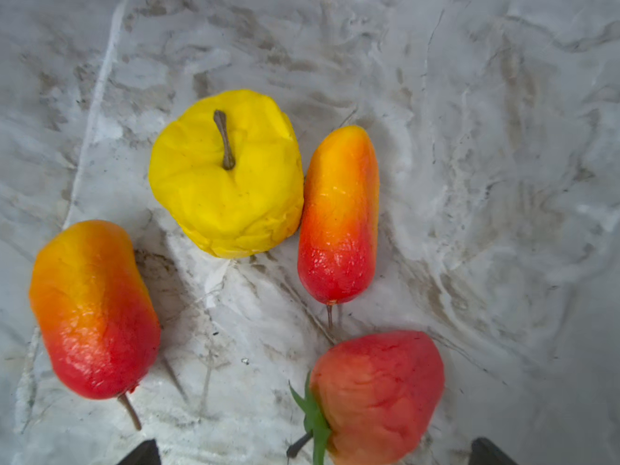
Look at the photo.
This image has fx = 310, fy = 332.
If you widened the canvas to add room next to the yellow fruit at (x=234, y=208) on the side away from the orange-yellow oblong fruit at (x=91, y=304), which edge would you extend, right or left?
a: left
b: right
b

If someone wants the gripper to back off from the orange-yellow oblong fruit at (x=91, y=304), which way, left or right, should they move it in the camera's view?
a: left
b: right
b

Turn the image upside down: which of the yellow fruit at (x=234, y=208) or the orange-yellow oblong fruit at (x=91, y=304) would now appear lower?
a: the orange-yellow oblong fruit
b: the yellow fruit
b

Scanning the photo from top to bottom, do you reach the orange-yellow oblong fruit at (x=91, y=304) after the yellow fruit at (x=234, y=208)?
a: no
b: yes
b

